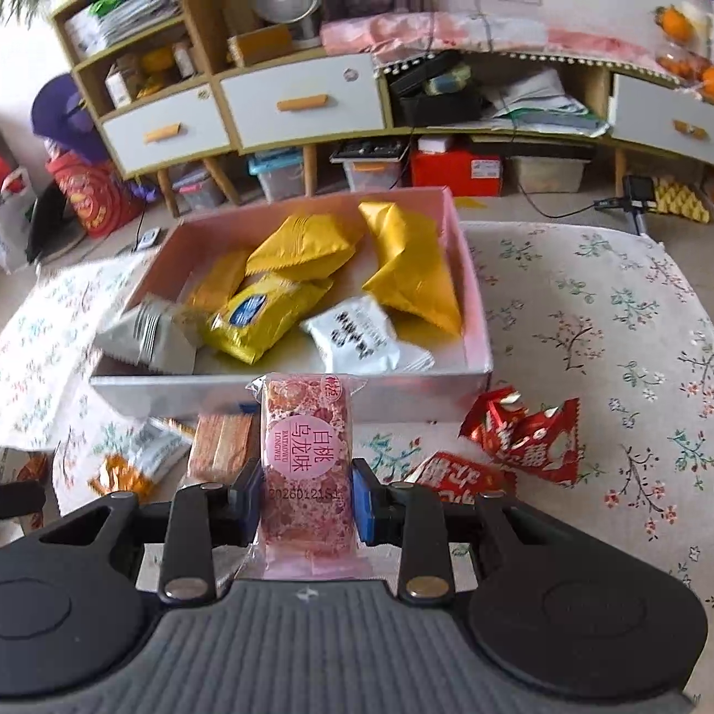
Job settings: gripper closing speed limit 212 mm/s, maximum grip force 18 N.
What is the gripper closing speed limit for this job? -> 212 mm/s
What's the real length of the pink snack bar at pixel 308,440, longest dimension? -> 6.0cm
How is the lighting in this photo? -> The scene is brightly and fairly evenly lit.
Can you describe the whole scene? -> A gripper holds a pink packaged bar in front of an open pink box containing yellow, white and silver snack packets. More wrapped snacks, including several red ones, lie on a floral cloth around the box. Behind it are wooden cabinets with white drawers, with storage boxes and other household items around them.
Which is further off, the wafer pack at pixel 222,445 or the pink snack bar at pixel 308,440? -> The wafer pack
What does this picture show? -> A black gripper holds a pink wrapped snack bar over a floral-patterned cloth, in front of an open box of packaged snacks.
